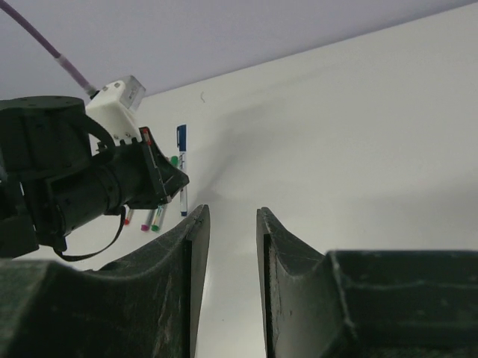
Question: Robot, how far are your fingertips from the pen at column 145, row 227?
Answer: 0.361 meters

